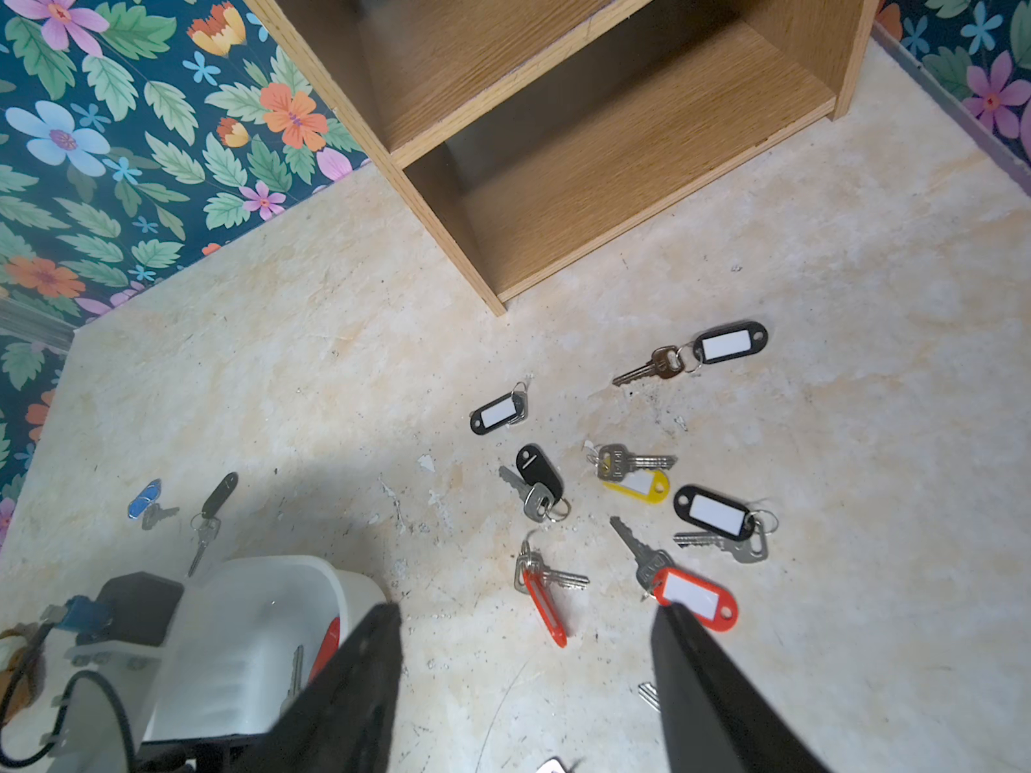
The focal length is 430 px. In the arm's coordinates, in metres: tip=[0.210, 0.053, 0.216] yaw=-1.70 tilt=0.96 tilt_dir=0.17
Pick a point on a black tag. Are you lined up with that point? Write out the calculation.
Black tag: pixel (712, 511)
Going straight down, the gripper lands at: (649, 611)
Offset right in the picture ≈ 0.046 m
Offset up in the picture ≈ 0.053 m
Picture right, in the arm's axes = (cos(yaw), sin(yaw)) = (cos(-1.70), sin(-1.70)) = (-0.129, -0.992)
Picture up, in the arm's axes = (-sin(yaw), cos(yaw)) = (0.992, -0.129)
Move = offset right × picture right + offset up × picture up = 0.046 × (-0.129, -0.992) + 0.053 × (0.992, -0.129) = (0.047, -0.052) m
Goal = tip + move = (0.210, 0.053) + (0.047, -0.052) = (0.257, 0.001) m
Distance to move = √(0.047² + (-0.052)²) = 0.070 m
Lined up (within 0.02 m)? 0.070 ≥ 0.02, so no
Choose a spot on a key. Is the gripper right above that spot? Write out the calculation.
Key: pixel (665, 365)
Going straight down, the gripper lands at: (649, 611)
Offset right in the picture ≈ 0.031 m
Offset up in the picture ≈ 0.153 m
Picture right, in the arm's axes = (cos(yaw), sin(yaw)) = (cos(-1.70), sin(-1.70)) = (-0.129, -0.992)
Picture up, in the arm's axes = (-sin(yaw), cos(yaw)) = (0.992, -0.129)
Move = offset right × picture right + offset up × picture up = 0.031 × (-0.129, -0.992) + 0.153 × (0.992, -0.129) = (0.148, -0.050) m
Goal = tip + move = (0.210, 0.053) + (0.148, -0.050) = (0.358, 0.003) m
Distance to move = √(0.148² + (-0.050)²) = 0.156 m
Lined up (within 0.02 m)? 0.156 ≥ 0.02, so no
